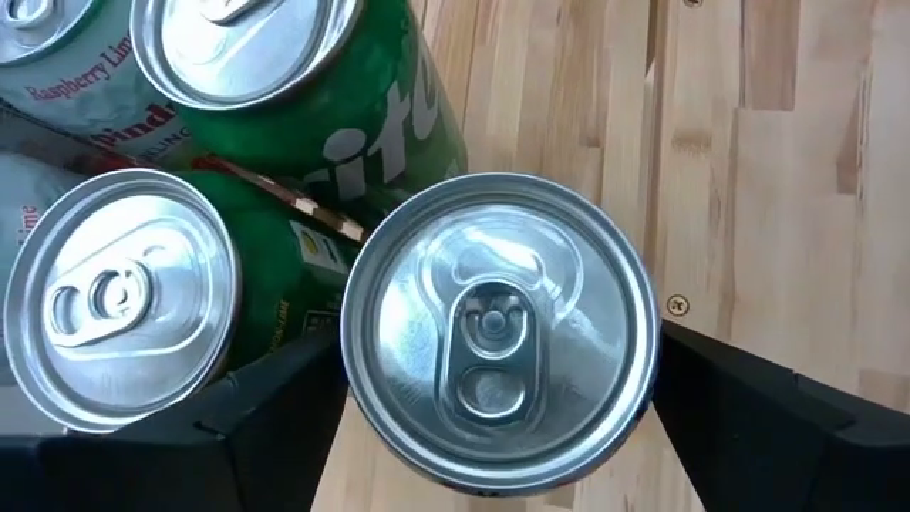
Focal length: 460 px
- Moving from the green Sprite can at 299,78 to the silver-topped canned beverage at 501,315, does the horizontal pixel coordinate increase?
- Yes.
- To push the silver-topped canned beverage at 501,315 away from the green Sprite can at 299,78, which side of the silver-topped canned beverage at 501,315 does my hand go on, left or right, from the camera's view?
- Left.
